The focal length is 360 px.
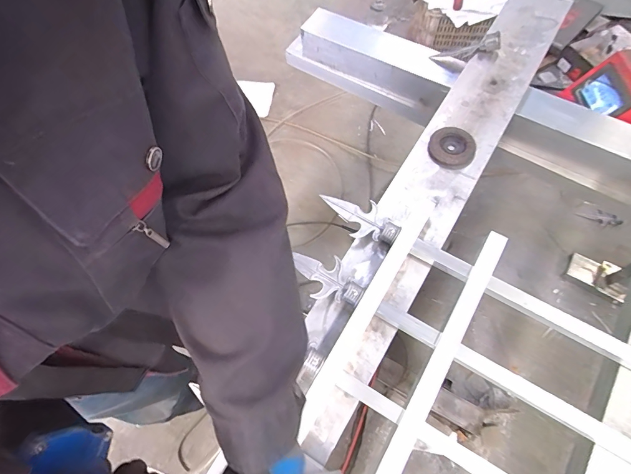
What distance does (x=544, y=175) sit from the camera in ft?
2.902

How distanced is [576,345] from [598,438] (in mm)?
776

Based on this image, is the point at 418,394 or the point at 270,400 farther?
the point at 418,394

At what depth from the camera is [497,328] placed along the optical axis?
1253 millimetres

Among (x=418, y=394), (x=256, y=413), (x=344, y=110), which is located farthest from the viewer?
(x=344, y=110)

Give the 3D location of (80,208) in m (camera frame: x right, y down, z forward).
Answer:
(-0.125, -0.015, 0.194)

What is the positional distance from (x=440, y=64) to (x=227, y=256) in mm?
775

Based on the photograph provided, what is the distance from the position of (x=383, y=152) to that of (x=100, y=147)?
141.8 centimetres

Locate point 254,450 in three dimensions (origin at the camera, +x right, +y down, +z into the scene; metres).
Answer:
(-0.055, 0.193, 0.329)

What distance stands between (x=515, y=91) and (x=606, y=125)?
0.239 m

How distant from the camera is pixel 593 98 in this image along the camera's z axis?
3.993ft

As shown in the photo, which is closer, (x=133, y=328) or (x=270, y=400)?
(x=270, y=400)

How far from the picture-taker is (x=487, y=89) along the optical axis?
78.3cm

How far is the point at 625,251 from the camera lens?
4.037 feet

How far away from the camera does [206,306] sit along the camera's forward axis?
34.6cm

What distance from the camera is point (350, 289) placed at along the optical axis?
63.0cm

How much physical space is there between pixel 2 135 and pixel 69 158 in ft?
0.093

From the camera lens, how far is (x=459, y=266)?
0.629 metres

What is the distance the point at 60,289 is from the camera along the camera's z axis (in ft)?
0.686

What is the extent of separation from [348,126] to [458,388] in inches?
41.97

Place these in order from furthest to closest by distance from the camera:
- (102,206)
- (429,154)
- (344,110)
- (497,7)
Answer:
(344,110) → (497,7) → (429,154) → (102,206)

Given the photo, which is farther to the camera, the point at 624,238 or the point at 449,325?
the point at 624,238

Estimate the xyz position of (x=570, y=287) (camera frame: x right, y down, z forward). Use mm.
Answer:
(862, 172, 1234)
